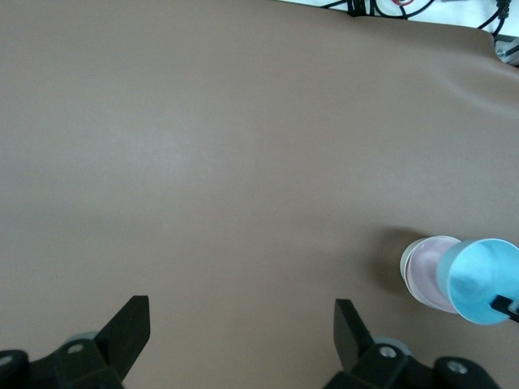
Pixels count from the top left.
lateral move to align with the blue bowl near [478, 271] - 30.3 centimeters to the right
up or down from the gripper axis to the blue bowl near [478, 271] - down
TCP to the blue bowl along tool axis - 25.3 centimeters
